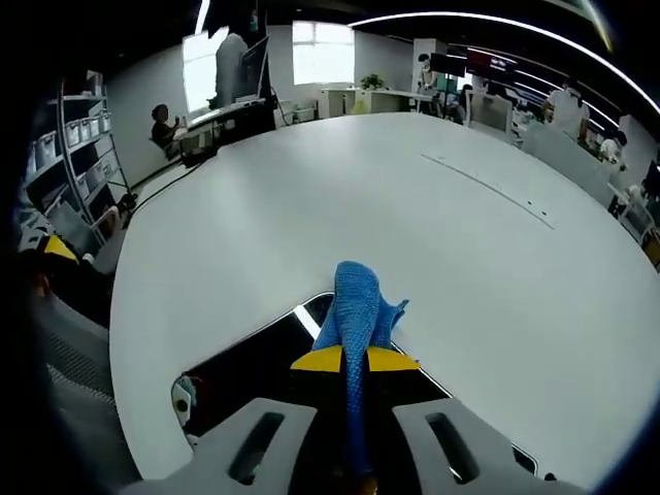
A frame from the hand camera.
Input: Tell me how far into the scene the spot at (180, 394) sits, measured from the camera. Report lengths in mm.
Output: 94 mm.
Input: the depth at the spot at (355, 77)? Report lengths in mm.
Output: 3964 mm.
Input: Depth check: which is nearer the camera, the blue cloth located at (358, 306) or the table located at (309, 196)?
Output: The blue cloth.
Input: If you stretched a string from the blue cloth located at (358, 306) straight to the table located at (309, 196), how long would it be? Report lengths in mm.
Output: 190 mm.
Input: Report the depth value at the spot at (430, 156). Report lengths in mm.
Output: 389 mm.
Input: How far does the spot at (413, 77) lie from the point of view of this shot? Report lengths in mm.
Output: 4294 mm.
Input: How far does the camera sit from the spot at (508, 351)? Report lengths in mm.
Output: 115 mm.
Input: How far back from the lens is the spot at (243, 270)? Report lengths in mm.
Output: 181 mm.
